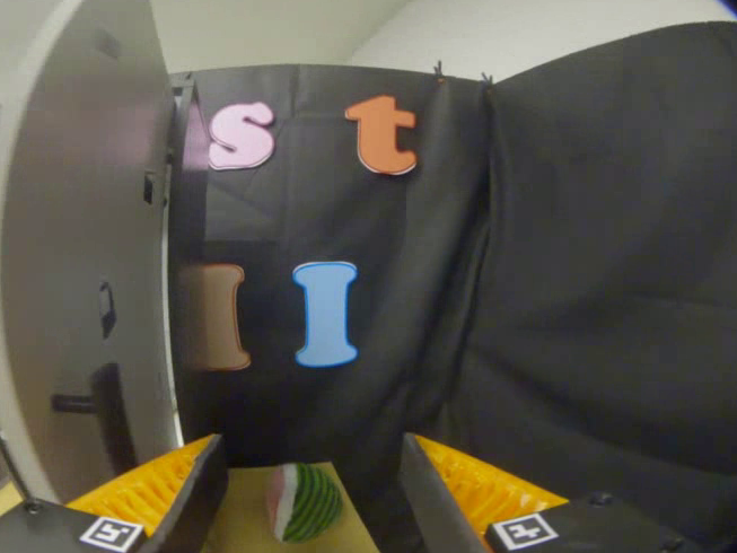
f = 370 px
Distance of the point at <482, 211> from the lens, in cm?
It's about 105.3 cm away.

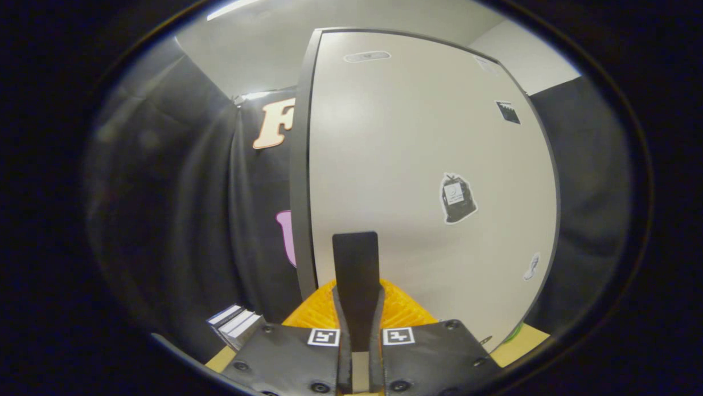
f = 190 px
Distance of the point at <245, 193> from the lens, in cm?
It's about 76.1 cm away.

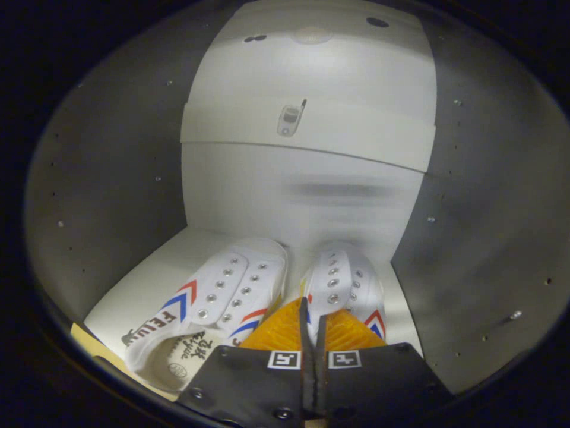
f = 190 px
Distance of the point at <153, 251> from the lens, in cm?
It's about 22.6 cm away.

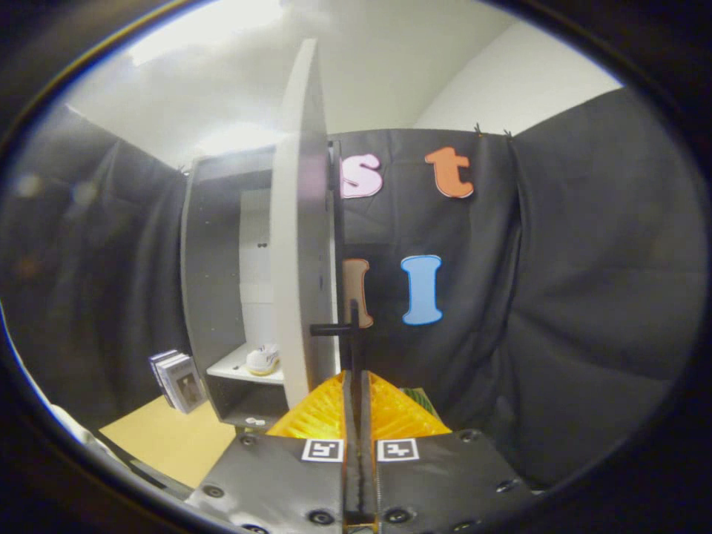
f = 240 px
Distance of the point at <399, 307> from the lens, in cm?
It's about 98.6 cm away.

